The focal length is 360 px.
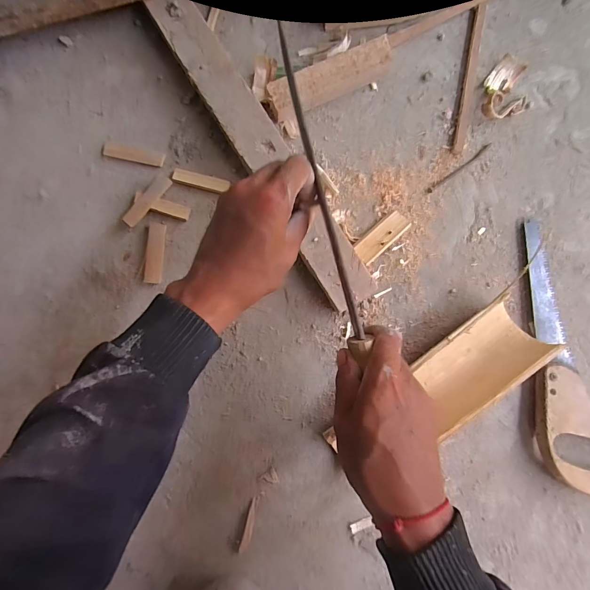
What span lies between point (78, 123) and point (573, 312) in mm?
665

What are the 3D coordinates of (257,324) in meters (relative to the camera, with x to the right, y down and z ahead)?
(-0.046, 0.037, 0.435)

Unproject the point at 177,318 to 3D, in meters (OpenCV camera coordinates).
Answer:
(-0.086, 0.017, 0.260)

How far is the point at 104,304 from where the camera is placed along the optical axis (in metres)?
0.432

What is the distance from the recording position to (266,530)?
0.406m

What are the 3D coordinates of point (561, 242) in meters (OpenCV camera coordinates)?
(0.333, -0.066, 0.444)

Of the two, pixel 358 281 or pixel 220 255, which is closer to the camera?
pixel 220 255

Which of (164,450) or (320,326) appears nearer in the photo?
(164,450)

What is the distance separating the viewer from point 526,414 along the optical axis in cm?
41.8

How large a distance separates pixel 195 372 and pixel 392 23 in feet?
1.647

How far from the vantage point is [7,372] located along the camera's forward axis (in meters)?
0.428

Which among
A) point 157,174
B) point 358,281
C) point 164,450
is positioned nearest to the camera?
point 164,450

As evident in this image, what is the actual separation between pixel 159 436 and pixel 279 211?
0.603 ft

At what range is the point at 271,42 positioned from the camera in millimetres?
464

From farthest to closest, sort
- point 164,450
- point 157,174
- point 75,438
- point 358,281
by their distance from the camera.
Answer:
1. point 157,174
2. point 358,281
3. point 164,450
4. point 75,438

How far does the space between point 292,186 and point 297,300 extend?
0.186 meters

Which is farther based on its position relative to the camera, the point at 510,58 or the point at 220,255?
the point at 510,58

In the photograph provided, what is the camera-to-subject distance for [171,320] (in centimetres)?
26.0

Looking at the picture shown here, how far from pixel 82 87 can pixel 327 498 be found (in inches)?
23.33

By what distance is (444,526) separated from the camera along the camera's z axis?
0.240m

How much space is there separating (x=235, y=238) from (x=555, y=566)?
50.4 centimetres

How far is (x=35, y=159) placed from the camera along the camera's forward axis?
45.1cm

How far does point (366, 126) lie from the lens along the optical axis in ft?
1.491
